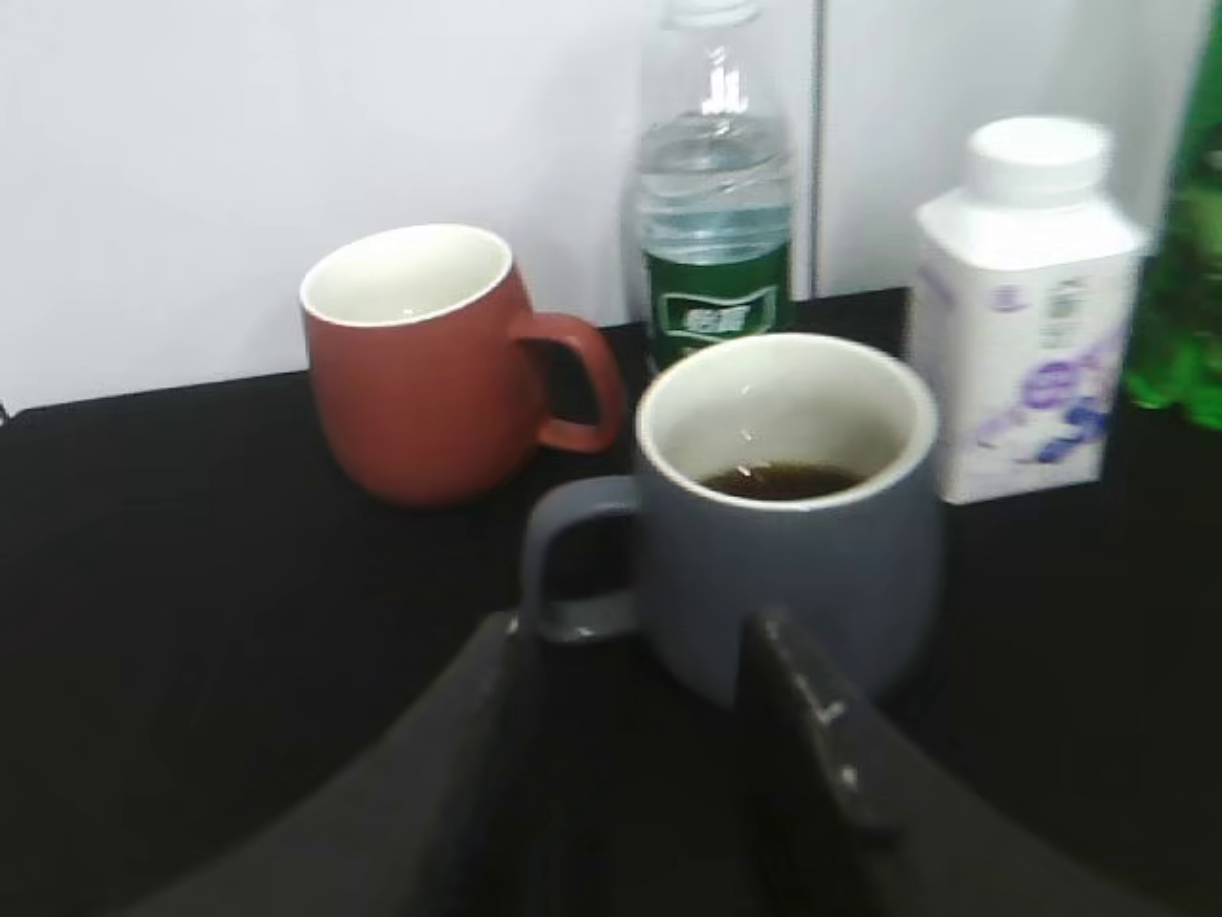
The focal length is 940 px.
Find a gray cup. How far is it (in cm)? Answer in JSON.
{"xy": [793, 537], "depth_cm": 22.3}
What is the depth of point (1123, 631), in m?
0.275
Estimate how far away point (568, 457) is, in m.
0.367
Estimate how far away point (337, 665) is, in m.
0.296
